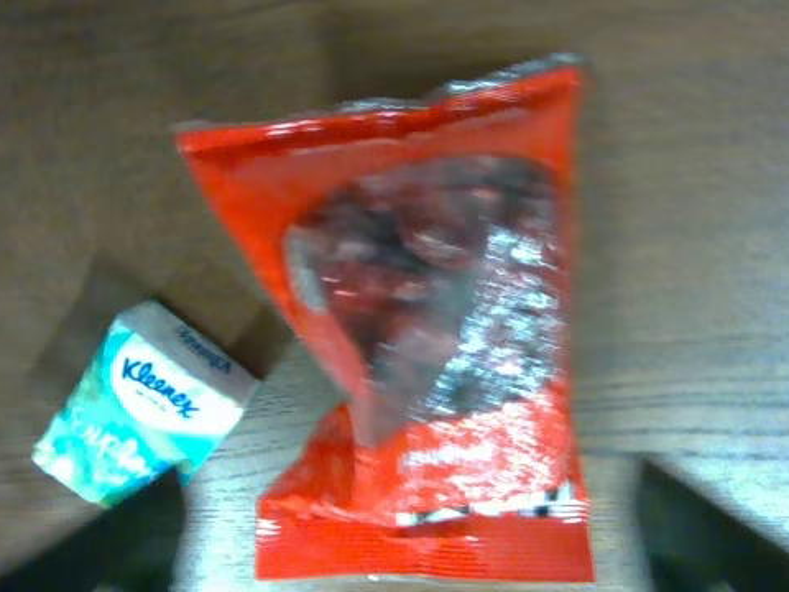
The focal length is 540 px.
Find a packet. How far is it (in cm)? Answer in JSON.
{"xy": [161, 393], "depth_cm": 18.0}
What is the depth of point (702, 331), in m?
0.177
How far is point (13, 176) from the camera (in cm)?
19.2
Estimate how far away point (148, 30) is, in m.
0.170
